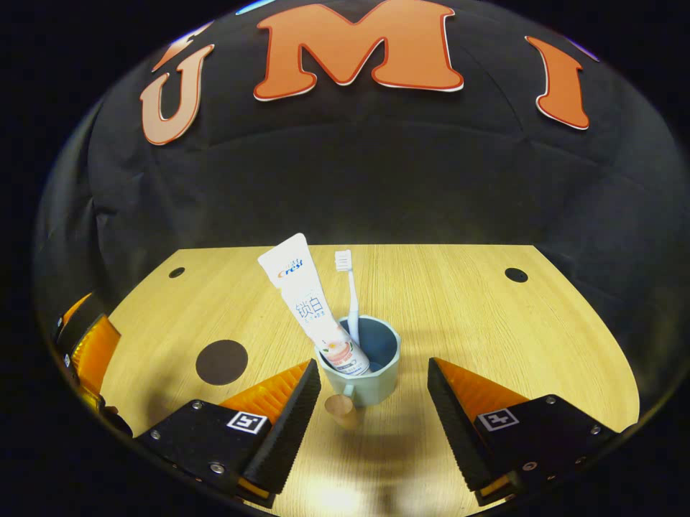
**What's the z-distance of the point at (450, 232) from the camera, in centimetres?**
about 45.5 cm

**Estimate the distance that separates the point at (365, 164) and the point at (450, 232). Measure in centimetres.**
about 24.4 cm

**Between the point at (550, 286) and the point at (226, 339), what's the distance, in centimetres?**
about 59.7 cm

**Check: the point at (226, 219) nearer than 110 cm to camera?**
yes

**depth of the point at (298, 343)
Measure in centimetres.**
about 29.4 cm

